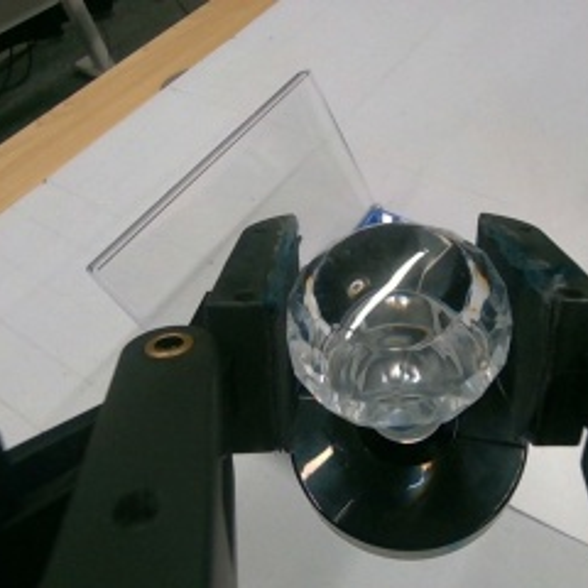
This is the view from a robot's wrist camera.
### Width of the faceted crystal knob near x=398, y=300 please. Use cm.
4 cm

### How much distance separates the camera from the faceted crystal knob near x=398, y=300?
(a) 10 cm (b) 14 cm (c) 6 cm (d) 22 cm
(a)

